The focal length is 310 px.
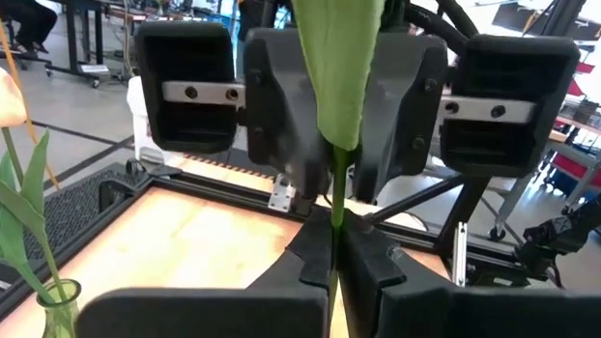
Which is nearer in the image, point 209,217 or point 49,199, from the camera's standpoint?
point 209,217

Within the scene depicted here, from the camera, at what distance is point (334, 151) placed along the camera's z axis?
0.280ft

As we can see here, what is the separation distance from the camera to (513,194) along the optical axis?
105.08 inches

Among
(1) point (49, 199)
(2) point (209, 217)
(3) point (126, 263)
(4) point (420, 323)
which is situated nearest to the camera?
(4) point (420, 323)

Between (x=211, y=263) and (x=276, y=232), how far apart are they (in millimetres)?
177

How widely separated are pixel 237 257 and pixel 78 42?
5.11 metres

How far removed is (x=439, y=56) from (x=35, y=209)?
1.153ft

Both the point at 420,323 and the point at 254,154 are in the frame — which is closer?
the point at 420,323

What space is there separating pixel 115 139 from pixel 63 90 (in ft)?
4.89

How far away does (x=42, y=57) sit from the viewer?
4.24 metres

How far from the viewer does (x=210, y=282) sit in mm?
536

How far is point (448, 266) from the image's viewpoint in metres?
0.74

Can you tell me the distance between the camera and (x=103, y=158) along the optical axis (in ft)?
8.53

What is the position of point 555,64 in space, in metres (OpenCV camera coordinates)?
(0.108, -0.045, 0.132)

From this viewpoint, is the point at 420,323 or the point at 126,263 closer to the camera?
the point at 420,323

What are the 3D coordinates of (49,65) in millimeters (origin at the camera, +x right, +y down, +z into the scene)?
(-3298, -1366, 4128)

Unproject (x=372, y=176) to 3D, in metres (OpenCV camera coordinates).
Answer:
(0.018, 0.002, 0.078)

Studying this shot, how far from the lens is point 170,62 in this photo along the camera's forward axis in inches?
5.98

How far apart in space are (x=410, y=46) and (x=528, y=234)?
0.89 m

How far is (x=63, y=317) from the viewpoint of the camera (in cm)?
31.9

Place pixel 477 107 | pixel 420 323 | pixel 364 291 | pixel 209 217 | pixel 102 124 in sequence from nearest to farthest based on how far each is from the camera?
pixel 420 323 → pixel 364 291 → pixel 477 107 → pixel 209 217 → pixel 102 124

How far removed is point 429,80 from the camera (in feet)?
0.41

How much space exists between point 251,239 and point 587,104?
4.56m
